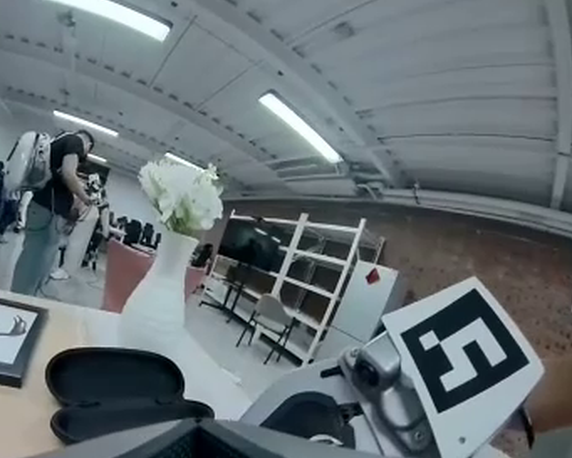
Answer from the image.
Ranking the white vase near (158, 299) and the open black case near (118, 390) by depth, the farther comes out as the white vase.
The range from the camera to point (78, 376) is 18 cm.
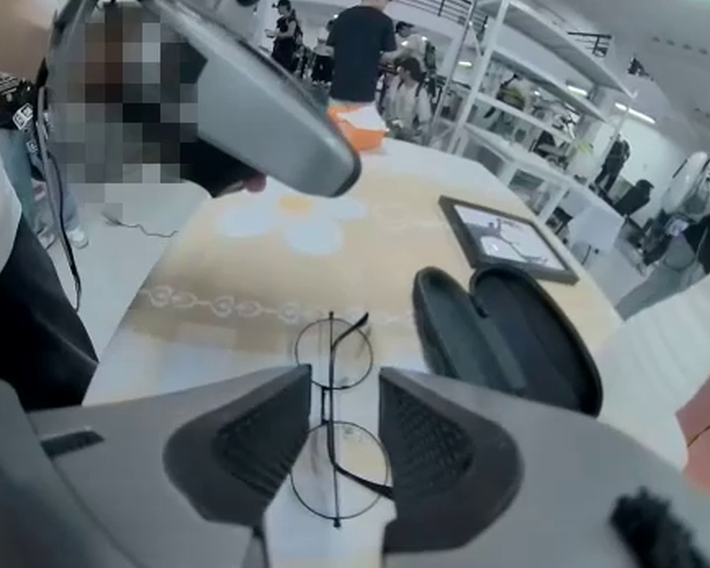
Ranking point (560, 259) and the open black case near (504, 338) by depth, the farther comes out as point (560, 259).
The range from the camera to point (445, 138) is 218 cm.
